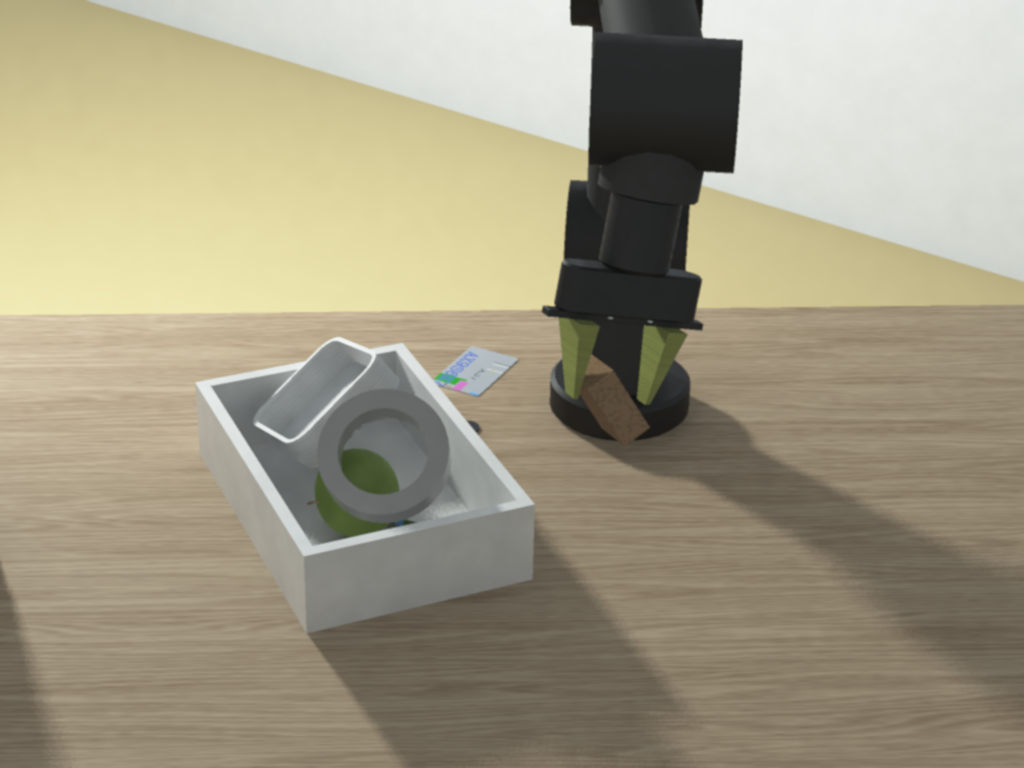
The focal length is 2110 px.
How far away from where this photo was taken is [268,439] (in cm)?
195.2

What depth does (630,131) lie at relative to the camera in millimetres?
1570

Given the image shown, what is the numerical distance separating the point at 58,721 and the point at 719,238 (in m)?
2.89

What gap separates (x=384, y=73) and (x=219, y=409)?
3211mm

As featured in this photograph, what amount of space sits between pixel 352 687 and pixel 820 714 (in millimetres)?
362

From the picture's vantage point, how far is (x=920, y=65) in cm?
413.0

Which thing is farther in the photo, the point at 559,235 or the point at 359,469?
the point at 559,235

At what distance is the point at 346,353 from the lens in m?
1.92

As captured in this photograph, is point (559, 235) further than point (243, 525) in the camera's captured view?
Yes

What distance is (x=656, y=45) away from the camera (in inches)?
62.06

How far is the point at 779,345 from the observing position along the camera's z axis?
7.033 feet

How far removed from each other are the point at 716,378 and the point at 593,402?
454 mm

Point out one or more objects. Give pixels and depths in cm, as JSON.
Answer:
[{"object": "tray", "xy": [319, 395], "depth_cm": 191.9}]

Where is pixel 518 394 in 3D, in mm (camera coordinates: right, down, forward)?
(6, 10, 2047)

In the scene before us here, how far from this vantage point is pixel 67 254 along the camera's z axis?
13.809ft

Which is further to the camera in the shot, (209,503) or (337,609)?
(209,503)

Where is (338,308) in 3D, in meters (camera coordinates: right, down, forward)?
(-0.331, -0.144, 4.028)

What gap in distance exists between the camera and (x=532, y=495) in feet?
6.20
